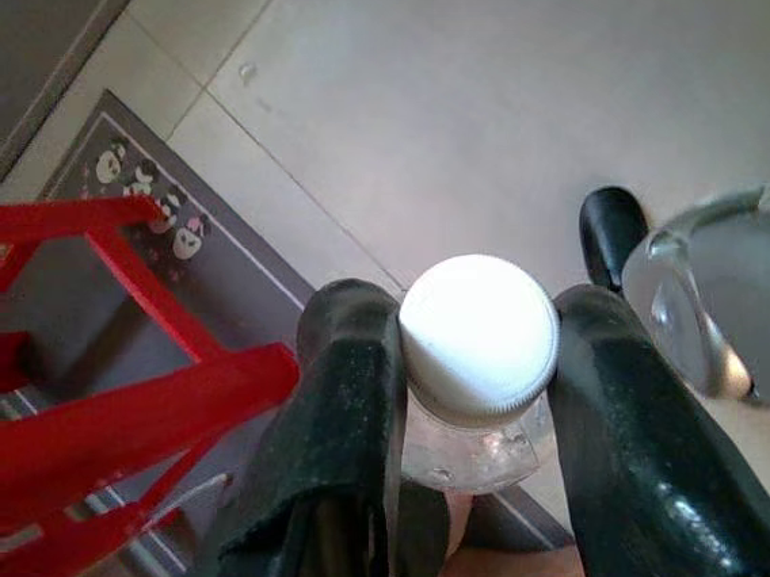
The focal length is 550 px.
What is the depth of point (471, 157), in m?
0.64
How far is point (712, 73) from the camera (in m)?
0.57
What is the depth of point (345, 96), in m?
0.66
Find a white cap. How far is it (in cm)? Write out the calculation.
Position in the image: (480, 328)
Opposite edges: (479, 255), (479, 425)
Size in pixels = 425 - 255 = 170 px
Real size ≈ 2.8 cm
Depth = focal length * real size / size in pixels = 550 * 2.8 / 170 = 9.1 cm
